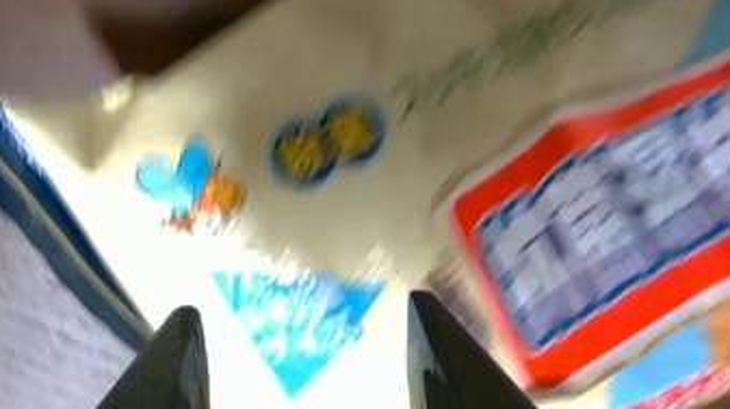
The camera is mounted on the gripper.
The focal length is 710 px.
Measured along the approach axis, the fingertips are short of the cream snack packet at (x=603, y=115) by 5.3 centimeters.
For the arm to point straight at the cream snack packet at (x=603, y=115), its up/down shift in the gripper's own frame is 1.2 centimeters up.
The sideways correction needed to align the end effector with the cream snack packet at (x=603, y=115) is 6.2 centimeters right.
